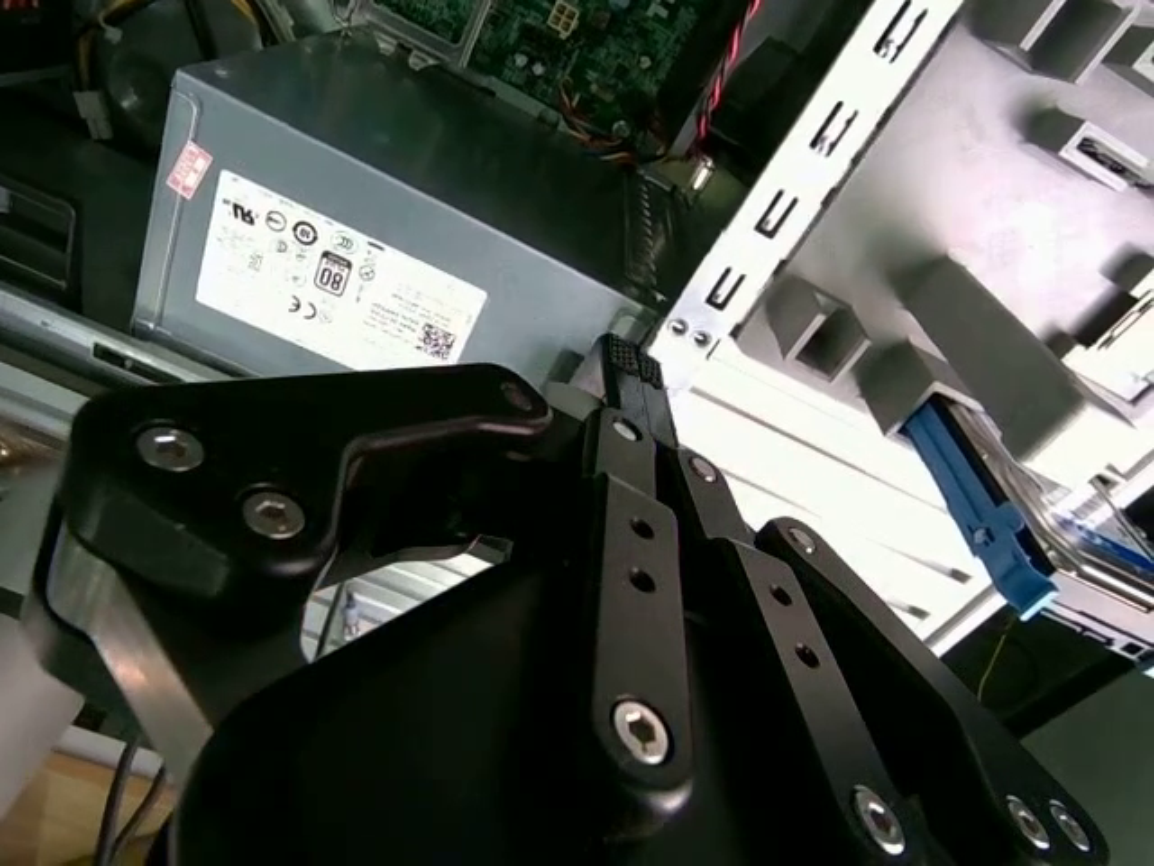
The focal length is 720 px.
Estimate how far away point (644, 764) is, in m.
0.061
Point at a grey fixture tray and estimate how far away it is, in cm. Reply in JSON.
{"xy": [1010, 217], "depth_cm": 33.2}
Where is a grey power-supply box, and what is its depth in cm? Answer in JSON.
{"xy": [363, 253], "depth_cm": 19.9}
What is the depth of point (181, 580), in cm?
6.8
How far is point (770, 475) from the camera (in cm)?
43.0
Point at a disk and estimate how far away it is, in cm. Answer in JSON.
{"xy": [990, 520], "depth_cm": 28.2}
